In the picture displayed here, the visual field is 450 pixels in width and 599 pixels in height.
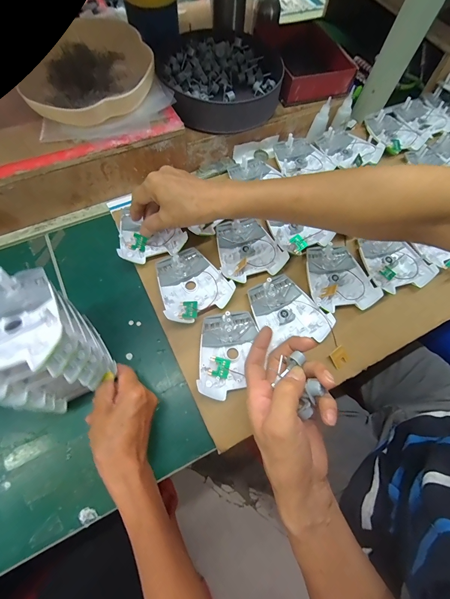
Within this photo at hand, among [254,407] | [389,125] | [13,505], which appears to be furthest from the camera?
[389,125]

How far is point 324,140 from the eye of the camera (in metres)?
0.522

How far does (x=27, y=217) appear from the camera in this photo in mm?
432

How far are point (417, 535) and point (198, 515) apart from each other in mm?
756

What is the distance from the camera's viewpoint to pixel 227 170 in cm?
48.8

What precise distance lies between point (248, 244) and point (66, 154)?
0.290 m

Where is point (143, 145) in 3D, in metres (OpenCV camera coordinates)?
(-0.123, -0.234, 0.412)

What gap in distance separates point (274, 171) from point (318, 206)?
0.240 metres

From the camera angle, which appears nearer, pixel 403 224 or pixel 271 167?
pixel 403 224

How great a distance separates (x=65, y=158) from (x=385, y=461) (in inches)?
25.18

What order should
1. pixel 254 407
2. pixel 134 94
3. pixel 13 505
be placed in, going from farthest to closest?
pixel 134 94
pixel 13 505
pixel 254 407

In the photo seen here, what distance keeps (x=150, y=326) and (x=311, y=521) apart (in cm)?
28.5

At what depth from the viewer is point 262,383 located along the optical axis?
0.279 meters

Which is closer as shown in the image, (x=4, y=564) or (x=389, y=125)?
(x=4, y=564)

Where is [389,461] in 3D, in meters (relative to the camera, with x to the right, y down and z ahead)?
(0.242, 0.239, 0.400)

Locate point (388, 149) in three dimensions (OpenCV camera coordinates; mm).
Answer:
(307, -284, 514)

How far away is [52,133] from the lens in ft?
1.279

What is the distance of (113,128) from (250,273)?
0.960 feet

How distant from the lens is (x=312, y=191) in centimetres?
28.2

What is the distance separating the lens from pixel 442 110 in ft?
1.874

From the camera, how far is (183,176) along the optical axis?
334 millimetres

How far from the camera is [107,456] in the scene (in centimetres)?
26.2

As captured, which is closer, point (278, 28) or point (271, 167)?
point (271, 167)
